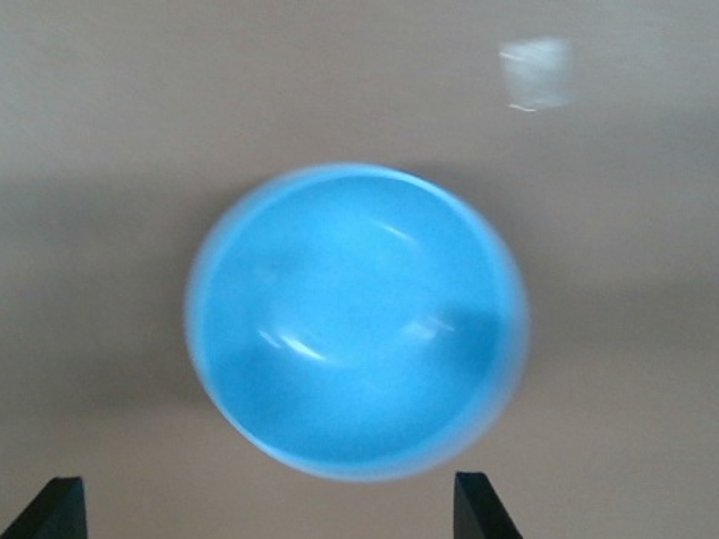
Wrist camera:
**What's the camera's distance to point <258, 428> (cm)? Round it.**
Maybe 27 centimeters.

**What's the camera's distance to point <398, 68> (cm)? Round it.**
Maybe 29 centimeters.

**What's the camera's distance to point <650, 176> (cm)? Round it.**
Maybe 30 centimeters.

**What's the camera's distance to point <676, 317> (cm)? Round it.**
Maybe 32 centimeters.

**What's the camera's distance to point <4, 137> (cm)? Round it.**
Maybe 28 centimeters.

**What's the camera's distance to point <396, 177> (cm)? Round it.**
Maybe 24 centimeters.

